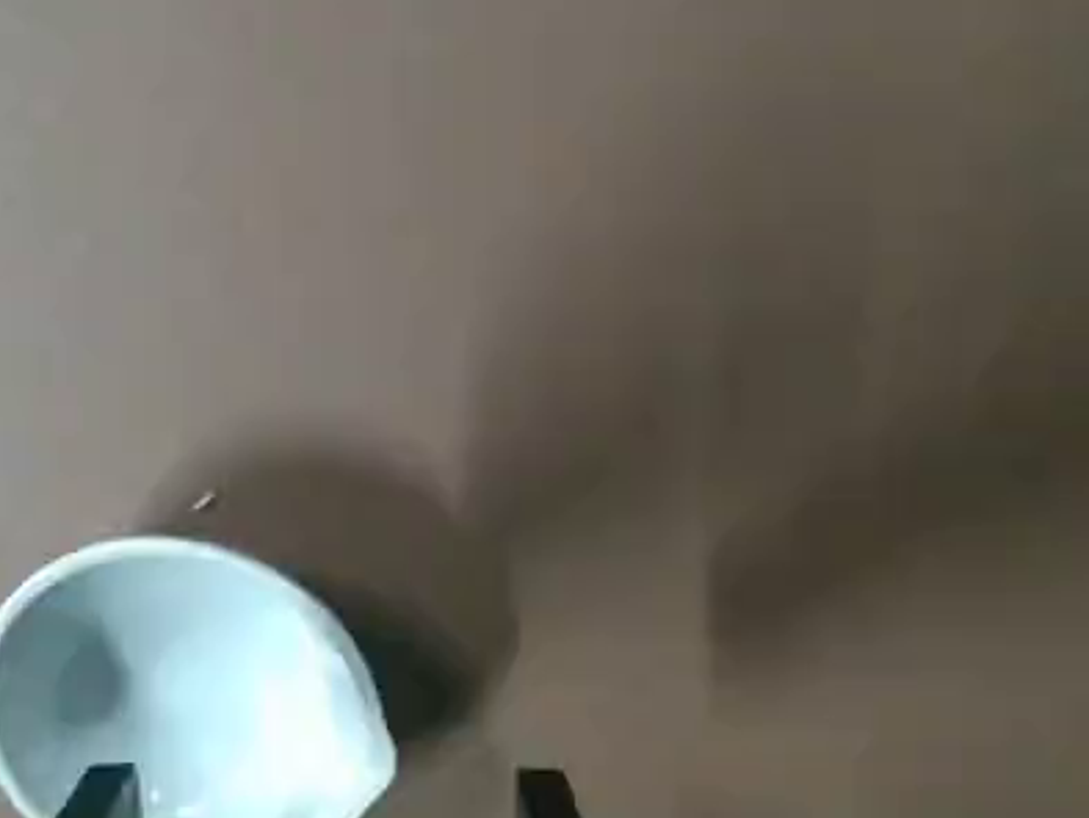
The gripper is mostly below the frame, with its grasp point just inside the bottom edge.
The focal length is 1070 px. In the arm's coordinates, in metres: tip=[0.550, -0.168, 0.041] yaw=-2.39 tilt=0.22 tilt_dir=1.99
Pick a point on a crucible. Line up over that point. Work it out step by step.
Crucible: pixel (183, 711)
Going straight down, the gripper lands at: (344, 745)
Offset right in the image ≈ -0.030 m
Offset up in the image ≈ -0.004 m
Image right, in the arm's axes = (cos(yaw), sin(yaw)) = (cos(-2.39), sin(-2.39)) = (-0.731, -0.683)
Image up, in the arm's axes = (-sin(yaw), cos(yaw)) = (0.683, -0.731)
Move = offset right × image right + offset up × image up = -0.030 × (-0.731, -0.683) + (-0.004) × (0.683, -0.731) = (0.019, 0.023) m
New position = tip + move = (0.550, -0.168) + (0.019, 0.023) = (0.569, -0.145) m
Distance to move = √(0.019² + 0.023²) = 0.030 m
Lined up already (within 0.02 m)? 0.030 ≥ 0.02, so no
